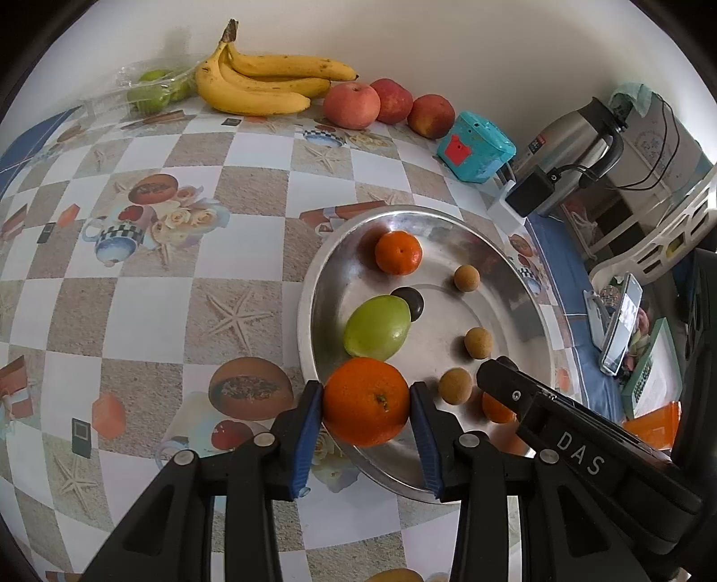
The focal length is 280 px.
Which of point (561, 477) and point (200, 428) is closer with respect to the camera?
point (561, 477)

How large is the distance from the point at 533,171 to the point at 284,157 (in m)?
0.29

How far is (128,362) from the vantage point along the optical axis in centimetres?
12.8

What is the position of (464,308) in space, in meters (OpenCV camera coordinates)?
(0.094, -0.006, 0.242)

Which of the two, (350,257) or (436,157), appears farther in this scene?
(436,157)

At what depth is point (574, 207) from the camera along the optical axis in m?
0.49

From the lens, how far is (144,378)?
129mm

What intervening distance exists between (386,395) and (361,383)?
0.01 meters

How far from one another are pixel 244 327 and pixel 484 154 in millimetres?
345

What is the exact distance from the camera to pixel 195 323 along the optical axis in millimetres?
156

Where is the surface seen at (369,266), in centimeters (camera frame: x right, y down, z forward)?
(0.5, -3.9, 21.6)

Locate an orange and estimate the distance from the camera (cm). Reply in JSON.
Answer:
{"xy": [366, 401], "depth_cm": 9.5}

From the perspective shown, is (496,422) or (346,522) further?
(496,422)

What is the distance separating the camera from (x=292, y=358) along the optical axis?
0.563 feet

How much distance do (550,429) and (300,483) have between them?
0.08 metres

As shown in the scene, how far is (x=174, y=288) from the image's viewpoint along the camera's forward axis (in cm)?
15.8

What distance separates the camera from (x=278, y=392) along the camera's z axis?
160 millimetres

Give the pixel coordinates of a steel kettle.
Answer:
(578, 139)

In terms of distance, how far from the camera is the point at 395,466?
151 millimetres
